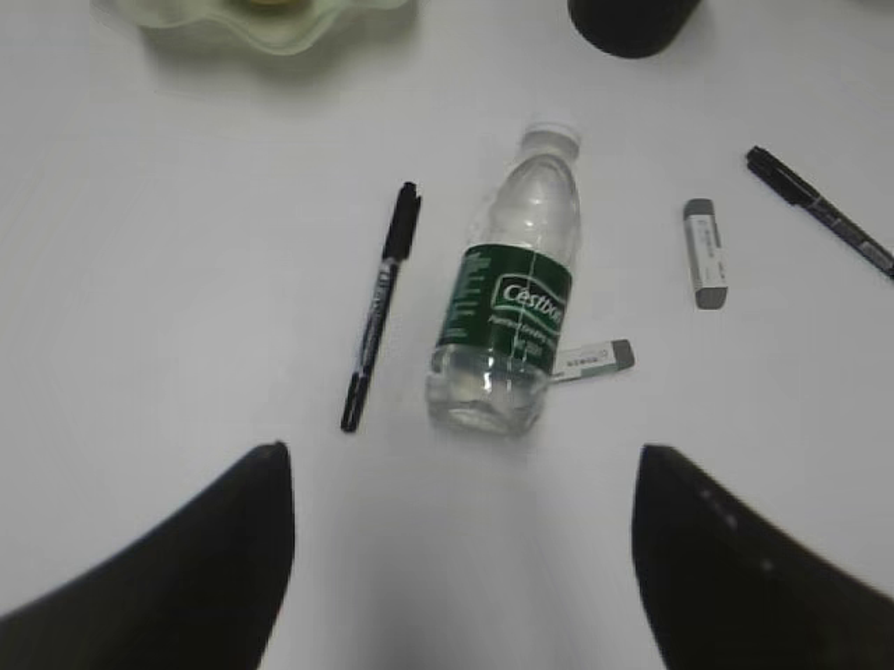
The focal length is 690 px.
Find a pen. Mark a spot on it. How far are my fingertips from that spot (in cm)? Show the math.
Where the fingertips would meet: pixel (460, 491), depth ≈ 12.0 cm
Pen: pixel (398, 240), depth ≈ 37.2 cm
Forward = object depth - fingertip depth = 37.2 - 12.0 = 25.2 cm
Right of the fingertips ≈ -2.9 cm
Down from the fingertips ≈ -6.9 cm
Distance = sqrt(forward^2 + right^2 + down^2) = sqrt(25.2^2 + (-2.9)^2 + (-6.9)^2) = 26.3 cm
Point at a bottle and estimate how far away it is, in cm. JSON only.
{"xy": [495, 352], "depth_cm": 31.2}
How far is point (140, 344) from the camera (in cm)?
34.7
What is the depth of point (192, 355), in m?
0.35
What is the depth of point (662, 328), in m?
0.39
